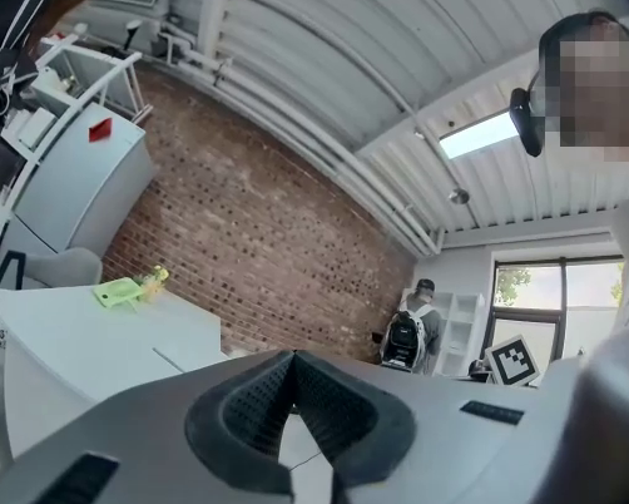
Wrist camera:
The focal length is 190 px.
Which one is farther, camera-wise: pixel [305, 157] or pixel [207, 171]? Pixel [305, 157] is the farther one.
Which one is farther, camera-wise: pixel [337, 304] or pixel [191, 204]? Pixel [337, 304] is the farther one.
Which one is farther, camera-wise: pixel [302, 340] or pixel [142, 236]? Pixel [302, 340] is the farther one.
